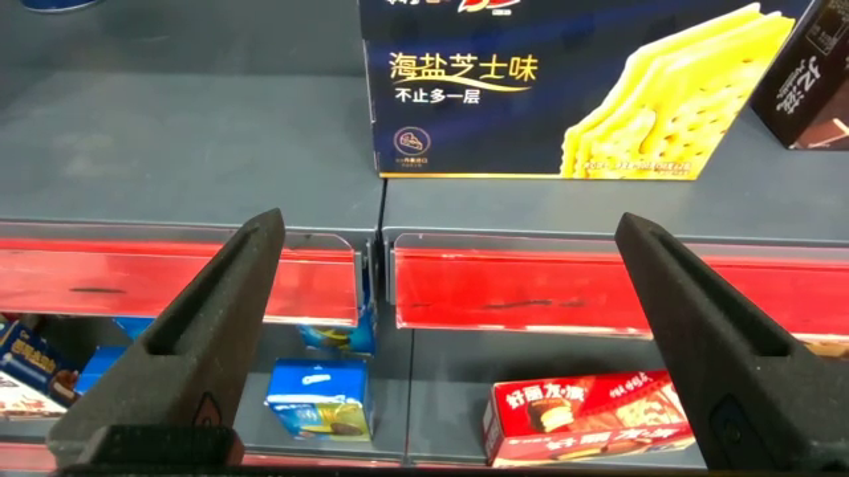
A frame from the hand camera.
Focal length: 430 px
Operator: Does the dark blue cracker box @ (320, 402) come in wider than 26 centimetres?
Robot: No
Operator: How must the dark blue cracker box @ (320, 402) translate in the camera frame (left/right, up/down, forward/back) to arrive where the navy cracker box @ (528, 88) is?
Robot: Right: 15.0 centimetres, up: 23.3 centimetres and back: 25.6 centimetres
